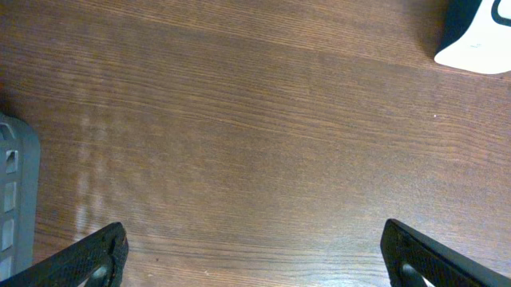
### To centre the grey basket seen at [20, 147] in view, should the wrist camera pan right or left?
left

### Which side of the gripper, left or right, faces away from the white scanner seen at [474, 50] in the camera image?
left

